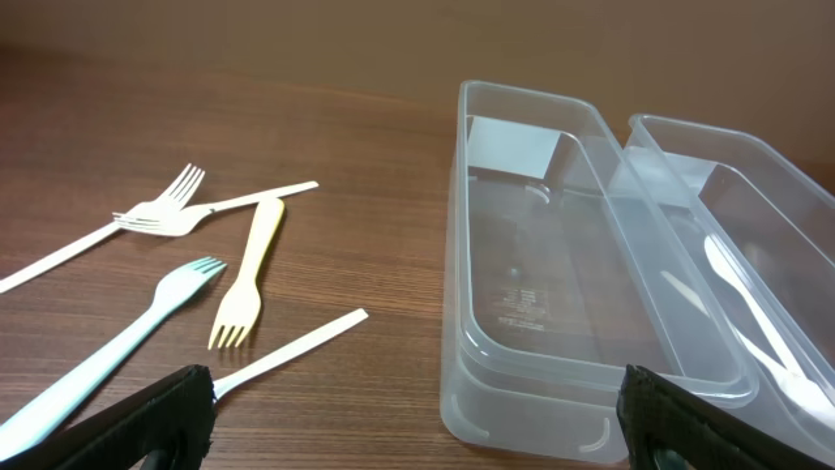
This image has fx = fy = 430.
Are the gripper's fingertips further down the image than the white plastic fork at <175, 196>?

Yes

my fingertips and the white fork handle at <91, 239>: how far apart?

33 cm

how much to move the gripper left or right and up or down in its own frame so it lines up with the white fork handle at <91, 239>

Left: 24 cm; down: 7 cm

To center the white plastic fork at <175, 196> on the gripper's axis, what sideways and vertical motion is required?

Left: 21 cm; down: 5 cm

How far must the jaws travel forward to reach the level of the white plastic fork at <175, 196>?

26 cm

